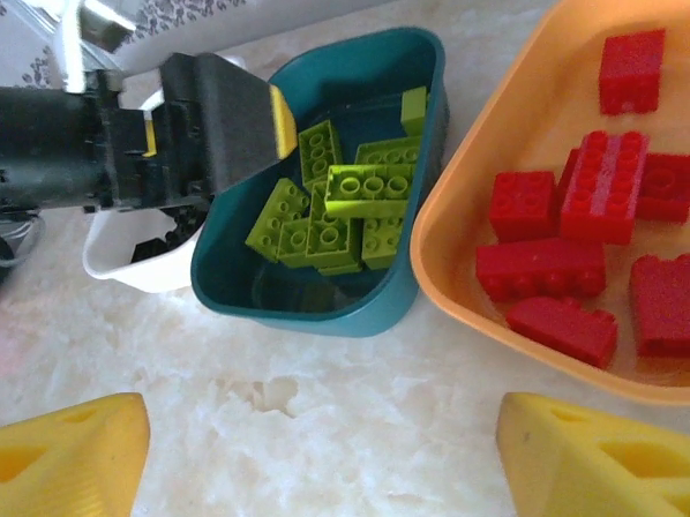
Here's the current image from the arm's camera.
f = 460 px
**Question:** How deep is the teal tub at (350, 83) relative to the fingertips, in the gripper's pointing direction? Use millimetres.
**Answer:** 358 millimetres

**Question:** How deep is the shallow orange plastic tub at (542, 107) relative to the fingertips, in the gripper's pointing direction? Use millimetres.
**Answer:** 249 millimetres

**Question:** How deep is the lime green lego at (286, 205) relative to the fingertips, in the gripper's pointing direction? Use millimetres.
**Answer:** 272 millimetres

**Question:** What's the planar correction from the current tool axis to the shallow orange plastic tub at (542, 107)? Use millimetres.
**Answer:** 152 millimetres right, 23 millimetres up

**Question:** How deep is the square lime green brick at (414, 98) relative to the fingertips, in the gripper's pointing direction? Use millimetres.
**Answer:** 297 millimetres

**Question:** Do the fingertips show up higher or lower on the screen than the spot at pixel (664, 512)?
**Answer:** higher

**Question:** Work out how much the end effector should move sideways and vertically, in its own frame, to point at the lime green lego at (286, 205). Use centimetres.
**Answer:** 2.7 centimetres left, 5.7 centimetres down

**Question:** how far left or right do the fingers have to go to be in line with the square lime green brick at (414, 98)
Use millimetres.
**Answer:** 73 millimetres right

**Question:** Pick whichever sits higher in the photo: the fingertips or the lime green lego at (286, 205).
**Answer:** the lime green lego at (286, 205)

